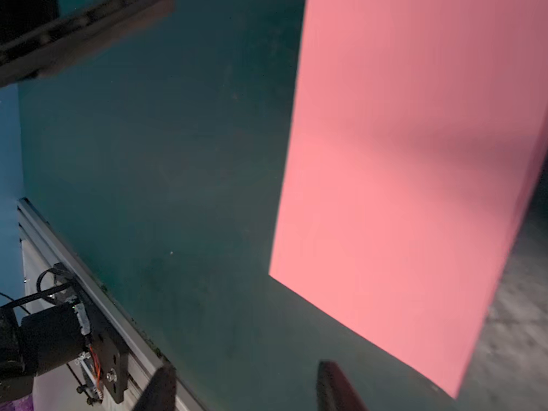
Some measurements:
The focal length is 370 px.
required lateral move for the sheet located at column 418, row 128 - Right
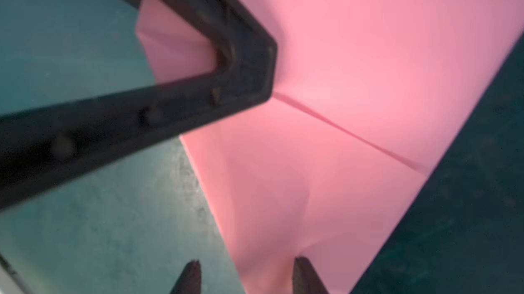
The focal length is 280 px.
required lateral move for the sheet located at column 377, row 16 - Right
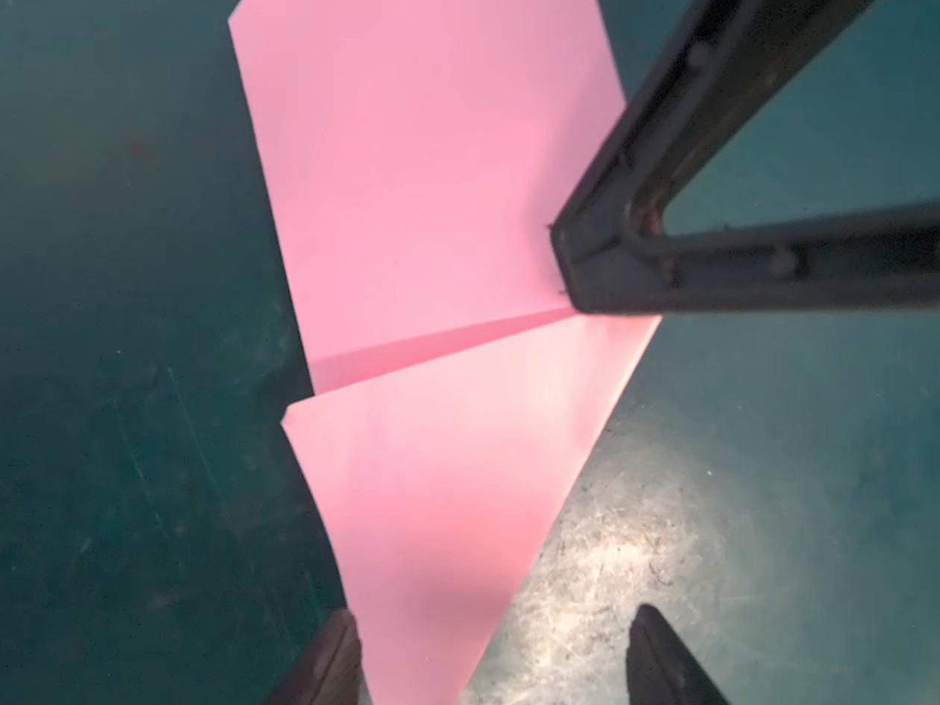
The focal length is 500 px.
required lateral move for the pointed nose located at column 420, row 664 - Left
